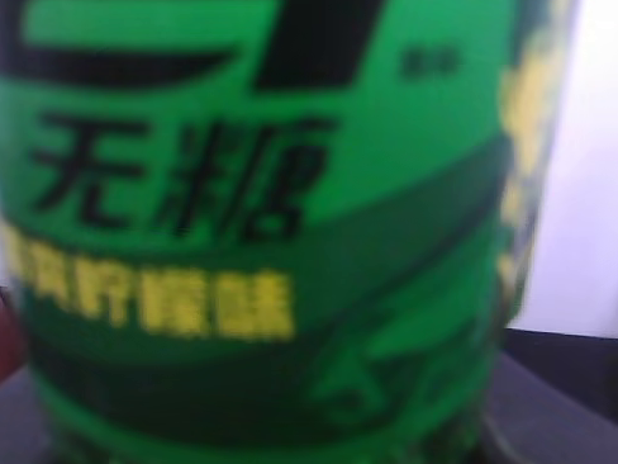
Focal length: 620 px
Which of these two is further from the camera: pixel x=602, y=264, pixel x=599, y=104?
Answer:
Pixel x=602, y=264
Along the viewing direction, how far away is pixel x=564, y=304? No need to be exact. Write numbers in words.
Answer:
Forty-one centimetres
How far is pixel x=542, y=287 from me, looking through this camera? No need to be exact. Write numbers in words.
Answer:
Forty-one centimetres
